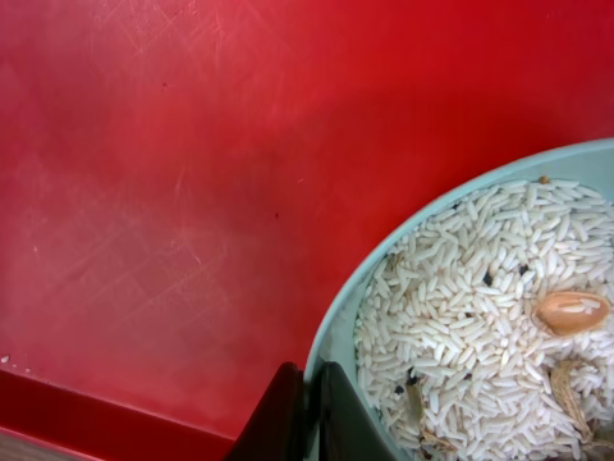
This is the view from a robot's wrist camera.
Q1. Do you think the surface at [598, 197] or the surface at [28, 264] is closer to the camera?
A1. surface at [598, 197]

Q2. Which has the larger depth value, the surface at [409, 64] or the surface at [303, 296]?
A2. surface at [303, 296]

Q3. Next: the surface at [371, 351] or the surface at [122, 329], which is closer to the camera?
A3. surface at [371, 351]

Q4. what's the real distance the surface at [598, 197] to the surface at [28, 264]
Report lengths in millimeters. Roughly is fine. Digits only.
A4. 177

Q5. Is the surface at [63, 114] nearer than 300mm to the camera or not?
A5. yes

